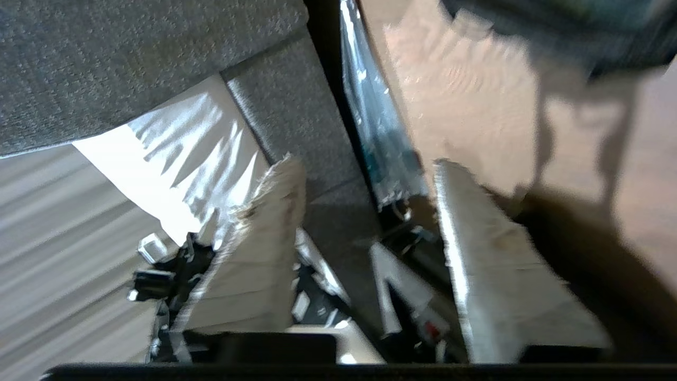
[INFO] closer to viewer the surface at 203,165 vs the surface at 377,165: the surface at 203,165
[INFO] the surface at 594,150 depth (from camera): 0.437 m
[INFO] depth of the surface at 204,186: 0.765 m
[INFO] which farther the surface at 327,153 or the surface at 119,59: the surface at 327,153
